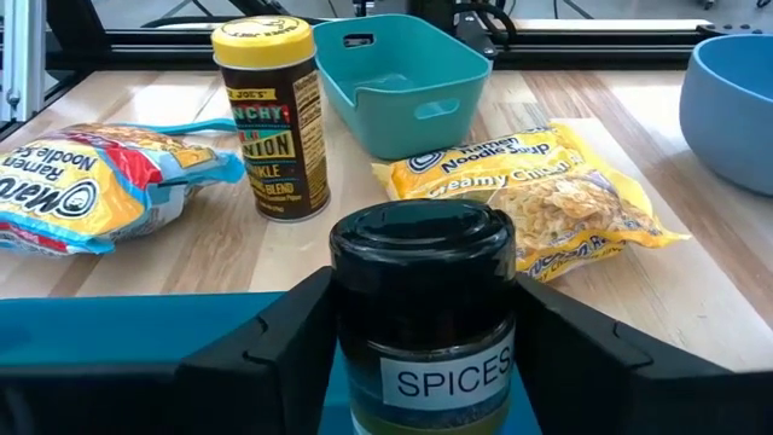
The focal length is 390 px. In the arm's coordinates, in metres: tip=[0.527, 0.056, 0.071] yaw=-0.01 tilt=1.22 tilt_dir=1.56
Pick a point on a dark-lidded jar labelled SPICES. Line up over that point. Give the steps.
Dark-lidded jar labelled SPICES: pixel (422, 320)
Where the gripper would land: (424, 286)
Gap right in the picture ≈ -0.004 m
Gap up in the picture ≈ -0.024 m
Picture right, in the arm's axes = (cos(yaw), sin(yaw)) = (cos(-0.01), sin(-0.01)) = (1.000, -0.010)
Picture up, in the arm's axes = (-sin(yaw), cos(yaw)) = (0.010, 1.000)
Move = gap right * picture right + gap up * picture up = -0.004 * (1.000, -0.010) + (-0.024) * (0.010, 1.000) = (-0.004, -0.024) m
New position = tip + move = (0.527, 0.056) + (-0.004, -0.024) = (0.523, 0.032) m
Length of the move = sqrt((-0.004)^2 + (-0.024)^2) = 0.024 m
Lined up already (within 0.02 m)? 0.024 >= 0.02, so no
